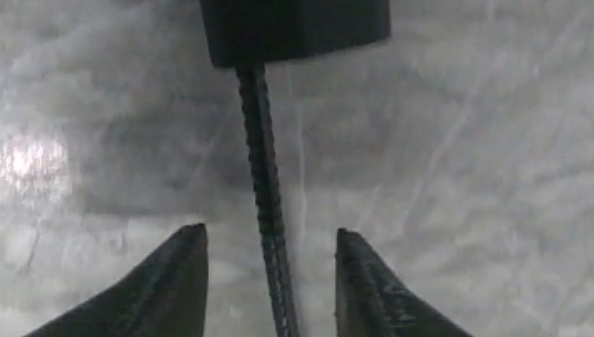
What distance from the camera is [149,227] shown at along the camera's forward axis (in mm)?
160

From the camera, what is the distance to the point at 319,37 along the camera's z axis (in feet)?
0.418

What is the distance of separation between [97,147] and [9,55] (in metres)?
0.025

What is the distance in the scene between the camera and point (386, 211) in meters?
0.170

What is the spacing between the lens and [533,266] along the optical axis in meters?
0.187

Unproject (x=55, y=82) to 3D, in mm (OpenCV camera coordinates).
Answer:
(-47, -17, 141)

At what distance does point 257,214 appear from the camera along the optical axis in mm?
161

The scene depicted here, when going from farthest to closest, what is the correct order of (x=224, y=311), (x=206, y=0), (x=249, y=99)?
(x=224, y=311), (x=249, y=99), (x=206, y=0)

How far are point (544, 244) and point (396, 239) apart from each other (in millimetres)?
41

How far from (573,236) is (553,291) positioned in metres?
0.018

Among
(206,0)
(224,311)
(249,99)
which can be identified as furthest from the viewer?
(224,311)

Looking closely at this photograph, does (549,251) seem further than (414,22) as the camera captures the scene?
Yes

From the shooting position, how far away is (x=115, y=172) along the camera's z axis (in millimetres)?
152

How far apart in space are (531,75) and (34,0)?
0.105 m

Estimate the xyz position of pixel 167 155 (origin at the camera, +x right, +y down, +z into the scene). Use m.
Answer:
(-0.027, -0.003, 0.153)

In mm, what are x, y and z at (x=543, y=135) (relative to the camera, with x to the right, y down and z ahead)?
(58, -8, 168)

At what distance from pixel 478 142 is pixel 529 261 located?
0.132ft

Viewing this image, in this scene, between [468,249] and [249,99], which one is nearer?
[249,99]

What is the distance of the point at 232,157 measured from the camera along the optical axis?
155mm

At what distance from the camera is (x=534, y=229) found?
7.13 inches

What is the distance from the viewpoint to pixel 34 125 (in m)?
0.144

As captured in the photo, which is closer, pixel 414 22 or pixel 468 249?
pixel 414 22
